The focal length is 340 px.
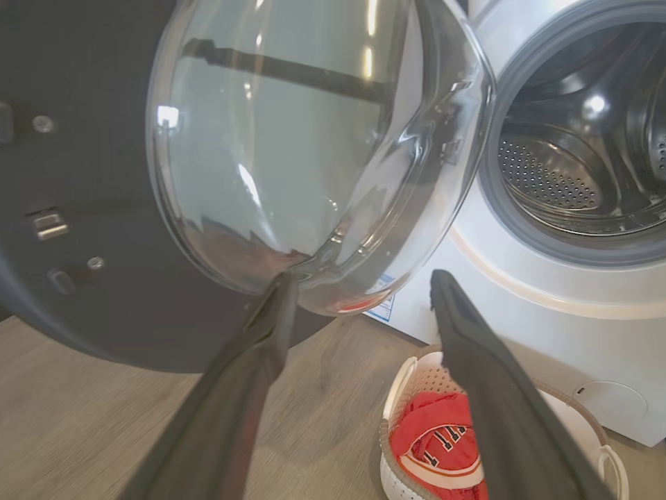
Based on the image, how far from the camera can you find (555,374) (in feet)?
1.883

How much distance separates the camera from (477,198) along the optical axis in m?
0.508

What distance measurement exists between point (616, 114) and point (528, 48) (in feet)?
1.416

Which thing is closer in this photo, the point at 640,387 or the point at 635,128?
the point at 640,387

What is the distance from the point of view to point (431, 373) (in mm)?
571

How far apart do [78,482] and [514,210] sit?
75.6cm

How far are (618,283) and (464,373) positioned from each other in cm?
53.8

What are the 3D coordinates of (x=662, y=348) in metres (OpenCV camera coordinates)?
(0.483, 0.148, 0.445)

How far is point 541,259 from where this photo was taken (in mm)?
504

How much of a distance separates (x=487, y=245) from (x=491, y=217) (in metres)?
0.052

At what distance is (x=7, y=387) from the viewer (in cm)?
64.3

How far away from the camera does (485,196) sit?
1.641 ft

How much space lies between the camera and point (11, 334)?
737 millimetres

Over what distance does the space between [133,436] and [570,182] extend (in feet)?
3.277

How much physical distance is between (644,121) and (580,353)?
0.488 meters

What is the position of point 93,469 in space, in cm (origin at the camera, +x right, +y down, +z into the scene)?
(-35.8, 32.8, 54.6)

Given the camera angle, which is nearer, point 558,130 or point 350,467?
point 350,467

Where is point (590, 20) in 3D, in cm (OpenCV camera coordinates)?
(28.1, -25.4, 33.1)

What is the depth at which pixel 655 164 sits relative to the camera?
62.2cm

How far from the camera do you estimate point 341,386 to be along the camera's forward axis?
0.665 meters

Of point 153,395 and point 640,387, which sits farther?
point 153,395
